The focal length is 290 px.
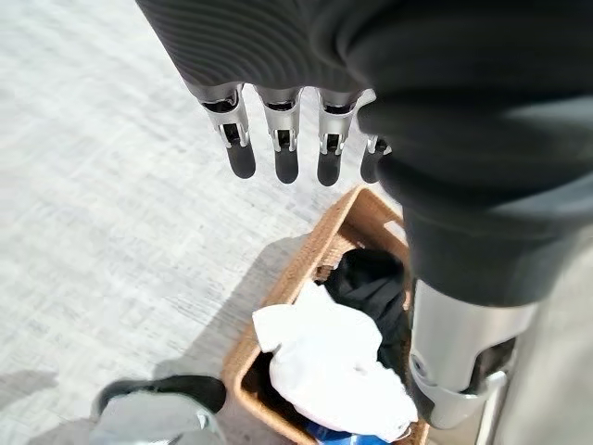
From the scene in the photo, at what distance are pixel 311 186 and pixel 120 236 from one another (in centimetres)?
40.7

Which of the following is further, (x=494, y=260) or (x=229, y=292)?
(x=229, y=292)

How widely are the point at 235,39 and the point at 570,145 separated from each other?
73 mm

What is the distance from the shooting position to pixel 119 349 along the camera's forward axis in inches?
18.75

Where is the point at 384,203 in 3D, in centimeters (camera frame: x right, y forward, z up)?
(14.7, 52.3, 6.4)

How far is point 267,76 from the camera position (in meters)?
0.08

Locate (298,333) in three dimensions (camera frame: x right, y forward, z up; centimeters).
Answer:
(-0.5, 35.8, -11.6)

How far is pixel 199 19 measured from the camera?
6.9 centimetres

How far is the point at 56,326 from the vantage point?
0.46 m

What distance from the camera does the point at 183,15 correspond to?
6.9 centimetres

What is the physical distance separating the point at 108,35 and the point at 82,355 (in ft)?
2.11

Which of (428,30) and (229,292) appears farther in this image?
(229,292)

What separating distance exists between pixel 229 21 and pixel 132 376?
1.807 ft

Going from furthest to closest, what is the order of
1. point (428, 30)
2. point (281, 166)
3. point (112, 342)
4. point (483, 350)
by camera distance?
point (112, 342), point (281, 166), point (483, 350), point (428, 30)

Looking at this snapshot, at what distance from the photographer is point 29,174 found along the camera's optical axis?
0.50 metres

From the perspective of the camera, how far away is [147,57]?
2.100 ft

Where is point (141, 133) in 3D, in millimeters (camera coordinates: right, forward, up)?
(-323, 585, 210)

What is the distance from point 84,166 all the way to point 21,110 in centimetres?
14.9

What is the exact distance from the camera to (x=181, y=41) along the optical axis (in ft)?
0.26

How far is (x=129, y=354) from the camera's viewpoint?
47.8 cm

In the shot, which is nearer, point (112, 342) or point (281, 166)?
point (281, 166)

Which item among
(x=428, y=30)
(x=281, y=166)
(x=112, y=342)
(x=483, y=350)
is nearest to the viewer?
(x=428, y=30)

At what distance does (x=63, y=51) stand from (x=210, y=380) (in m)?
0.70
